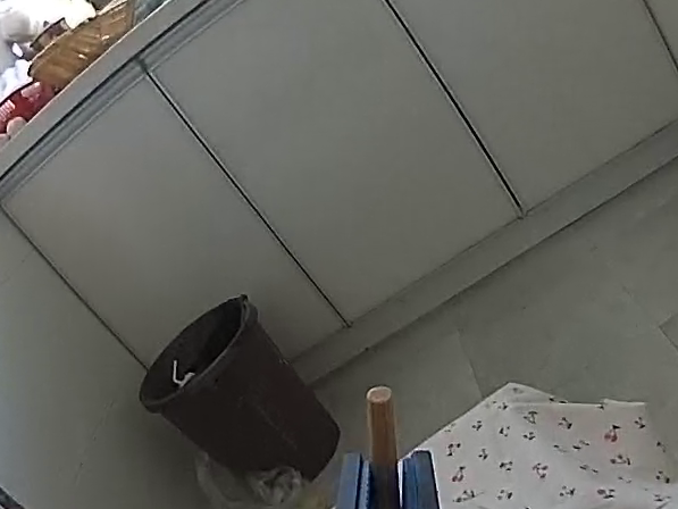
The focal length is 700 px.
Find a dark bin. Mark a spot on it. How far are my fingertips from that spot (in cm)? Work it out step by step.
Where the fingertips would meet: at (394, 499), depth: about 12.9 cm
Dark bin: at (232, 398), depth: about 109.9 cm
Ahead = object depth - fingertip depth = 109.9 - 12.9 = 97.0 cm
Right of the fingertips: about -25.1 cm
Down from the fingertips: about 11.1 cm
Straight-line distance = sqrt(ahead^2 + right^2 + down^2) = sqrt(97.0^2 + (-25.1)^2 + 11.1^2) = 100.8 cm
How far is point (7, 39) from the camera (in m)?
1.477
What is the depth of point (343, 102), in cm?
117.0
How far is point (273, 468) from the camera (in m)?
1.171
